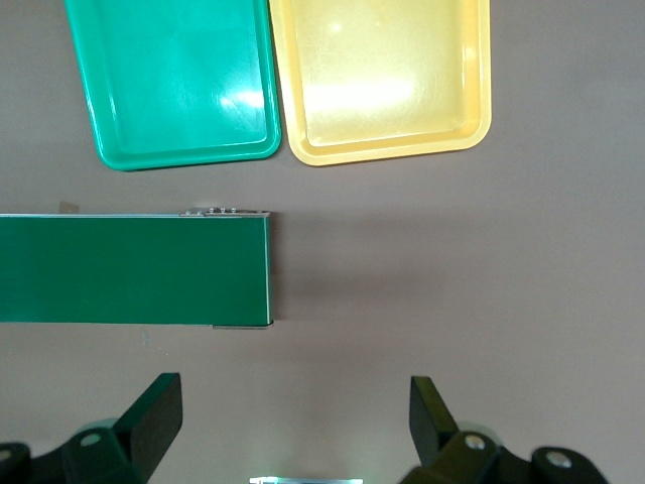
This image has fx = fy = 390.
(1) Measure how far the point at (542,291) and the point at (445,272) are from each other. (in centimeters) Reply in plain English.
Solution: Straight-line distance, the point at (542,291) to the point at (445,272): 15.0 cm.
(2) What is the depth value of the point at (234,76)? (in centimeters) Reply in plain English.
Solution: In this image, the depth of the point at (234,76) is roughly 52.1 cm.
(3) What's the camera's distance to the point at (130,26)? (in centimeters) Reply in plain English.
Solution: The distance from the camera to the point at (130,26) is 50.9 cm.
